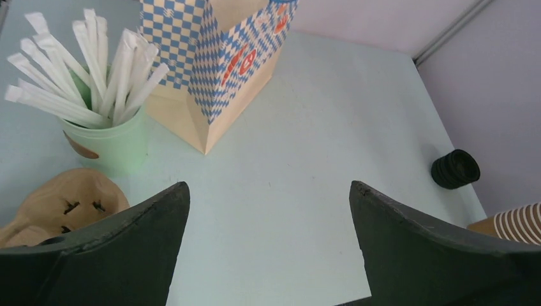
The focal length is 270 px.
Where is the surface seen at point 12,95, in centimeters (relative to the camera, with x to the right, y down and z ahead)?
(-25.0, -5.6, 26.2)

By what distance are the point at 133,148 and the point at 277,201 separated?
0.276 m

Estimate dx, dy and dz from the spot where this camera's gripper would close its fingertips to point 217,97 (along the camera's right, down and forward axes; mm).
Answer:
(-78, -100, 248)

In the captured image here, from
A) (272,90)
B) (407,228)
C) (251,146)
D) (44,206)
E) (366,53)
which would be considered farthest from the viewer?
(366,53)

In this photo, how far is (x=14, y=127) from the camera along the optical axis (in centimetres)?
43.5

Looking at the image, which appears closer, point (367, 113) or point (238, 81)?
point (238, 81)

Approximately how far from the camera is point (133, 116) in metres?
0.351

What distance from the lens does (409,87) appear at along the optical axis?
88.3 centimetres

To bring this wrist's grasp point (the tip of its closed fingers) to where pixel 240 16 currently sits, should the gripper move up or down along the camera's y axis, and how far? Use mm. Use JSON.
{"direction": "up", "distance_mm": 182}

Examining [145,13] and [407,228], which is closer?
[407,228]

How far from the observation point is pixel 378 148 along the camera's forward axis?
2.332 ft

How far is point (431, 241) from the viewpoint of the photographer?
73 millimetres

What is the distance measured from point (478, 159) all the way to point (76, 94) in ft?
3.335

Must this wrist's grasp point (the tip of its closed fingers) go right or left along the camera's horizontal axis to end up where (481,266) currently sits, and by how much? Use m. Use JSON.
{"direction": "right", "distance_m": 0.044}

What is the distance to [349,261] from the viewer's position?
0.545 metres

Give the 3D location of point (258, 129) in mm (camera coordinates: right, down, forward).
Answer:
(-30, -53, 601)

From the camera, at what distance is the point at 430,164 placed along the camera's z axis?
75.8 centimetres

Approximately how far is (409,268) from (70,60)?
0.407 m

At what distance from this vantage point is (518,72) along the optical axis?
745mm

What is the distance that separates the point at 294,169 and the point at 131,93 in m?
0.347

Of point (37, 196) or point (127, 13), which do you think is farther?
point (127, 13)

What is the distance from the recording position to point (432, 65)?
0.973 meters

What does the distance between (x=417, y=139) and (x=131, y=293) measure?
2.762 feet

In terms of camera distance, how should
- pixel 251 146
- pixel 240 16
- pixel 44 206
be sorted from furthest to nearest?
pixel 251 146 → pixel 44 206 → pixel 240 16

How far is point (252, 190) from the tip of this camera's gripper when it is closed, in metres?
0.392

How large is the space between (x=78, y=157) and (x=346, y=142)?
1.808 ft

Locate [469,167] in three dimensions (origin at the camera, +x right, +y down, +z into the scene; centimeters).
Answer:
(50.9, 3.5, 69.8)
